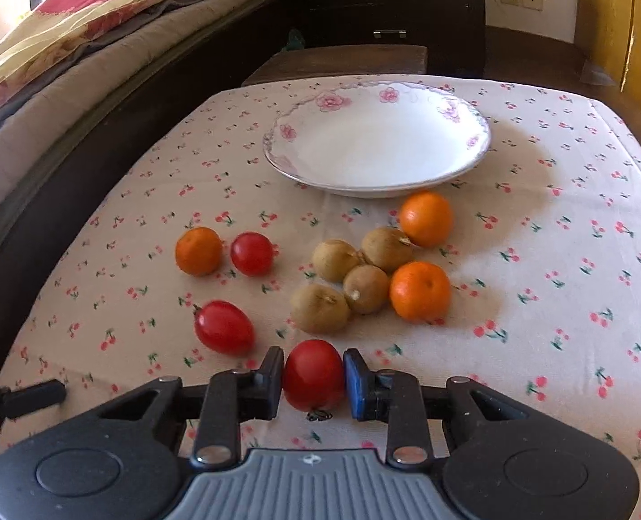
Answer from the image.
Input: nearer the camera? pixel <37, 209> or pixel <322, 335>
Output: Pixel <322, 335>
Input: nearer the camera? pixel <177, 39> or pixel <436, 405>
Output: Pixel <436, 405>
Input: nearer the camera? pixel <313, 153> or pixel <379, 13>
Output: Pixel <313, 153>
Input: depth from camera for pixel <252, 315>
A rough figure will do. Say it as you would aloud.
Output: Eight inches
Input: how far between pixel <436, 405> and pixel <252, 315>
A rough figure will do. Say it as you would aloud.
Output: Five inches
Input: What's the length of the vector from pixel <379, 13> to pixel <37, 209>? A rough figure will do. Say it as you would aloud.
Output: Thirty-six inches
